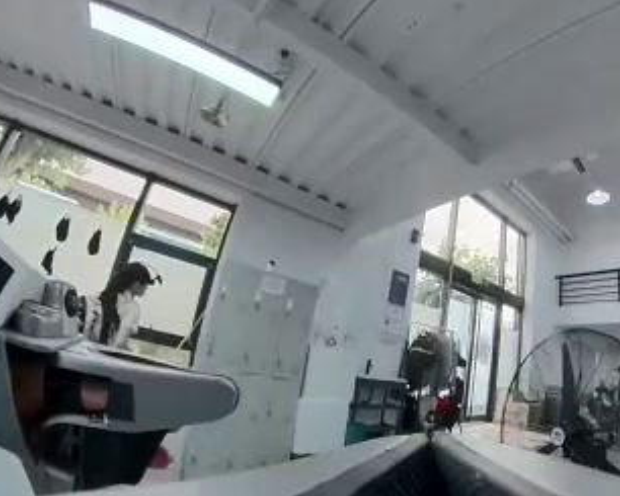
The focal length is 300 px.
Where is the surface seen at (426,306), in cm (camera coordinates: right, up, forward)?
(166.9, -86.4, 419.8)

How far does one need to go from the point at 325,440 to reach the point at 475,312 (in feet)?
11.178

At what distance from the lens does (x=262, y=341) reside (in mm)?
2723

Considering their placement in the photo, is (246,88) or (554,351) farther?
(246,88)

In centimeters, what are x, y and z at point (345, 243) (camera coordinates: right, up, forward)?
(41.0, 5.1, 367.2)

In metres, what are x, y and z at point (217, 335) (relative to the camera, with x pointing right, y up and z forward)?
(-0.792, -0.702, 2.624)

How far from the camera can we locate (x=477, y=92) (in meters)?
1.648

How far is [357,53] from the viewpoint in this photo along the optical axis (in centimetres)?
173.1

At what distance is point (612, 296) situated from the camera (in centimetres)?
398.0

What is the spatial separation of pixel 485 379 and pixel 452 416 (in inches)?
56.99

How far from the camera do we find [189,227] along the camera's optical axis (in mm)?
3394

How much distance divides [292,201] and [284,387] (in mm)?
1914

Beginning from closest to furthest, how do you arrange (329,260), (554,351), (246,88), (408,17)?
1. (554,351)
2. (408,17)
3. (246,88)
4. (329,260)

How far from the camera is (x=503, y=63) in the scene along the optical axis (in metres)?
1.386

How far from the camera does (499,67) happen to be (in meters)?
1.421

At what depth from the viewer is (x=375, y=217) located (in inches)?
126.94

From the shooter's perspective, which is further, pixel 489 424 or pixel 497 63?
pixel 489 424

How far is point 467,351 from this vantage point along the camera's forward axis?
14.287 ft

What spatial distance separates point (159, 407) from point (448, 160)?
2.496m

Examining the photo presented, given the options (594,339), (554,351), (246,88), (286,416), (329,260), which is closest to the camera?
(594,339)

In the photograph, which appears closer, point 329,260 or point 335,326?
point 335,326

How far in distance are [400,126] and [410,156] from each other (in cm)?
35.8

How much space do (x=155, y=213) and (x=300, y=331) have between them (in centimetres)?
192.5
